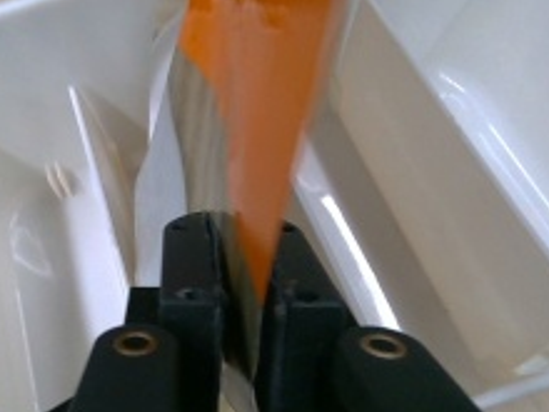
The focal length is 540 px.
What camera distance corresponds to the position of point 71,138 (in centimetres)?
20.5

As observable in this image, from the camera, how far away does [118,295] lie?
20.7cm

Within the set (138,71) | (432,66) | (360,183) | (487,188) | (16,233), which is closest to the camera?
(487,188)

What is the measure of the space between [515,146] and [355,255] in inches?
3.19

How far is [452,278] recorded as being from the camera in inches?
7.85

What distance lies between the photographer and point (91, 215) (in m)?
0.220

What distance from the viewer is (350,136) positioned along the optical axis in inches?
9.50

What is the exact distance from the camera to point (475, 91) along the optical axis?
0.824 feet

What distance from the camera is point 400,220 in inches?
8.79

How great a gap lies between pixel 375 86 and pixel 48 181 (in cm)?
13.5

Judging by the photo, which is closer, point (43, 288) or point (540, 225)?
point (43, 288)

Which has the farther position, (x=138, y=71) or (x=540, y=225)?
(x=540, y=225)

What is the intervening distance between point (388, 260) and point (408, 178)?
33 millimetres

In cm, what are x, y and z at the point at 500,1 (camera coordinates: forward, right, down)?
(22.4, 8.3, -7.7)

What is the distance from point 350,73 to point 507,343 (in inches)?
4.40

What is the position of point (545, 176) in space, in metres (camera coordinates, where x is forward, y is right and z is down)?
(0.232, 0.102, -0.011)

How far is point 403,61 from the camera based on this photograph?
0.621 feet

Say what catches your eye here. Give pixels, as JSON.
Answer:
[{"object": "orange-and-silver pouch", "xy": [243, 78]}]
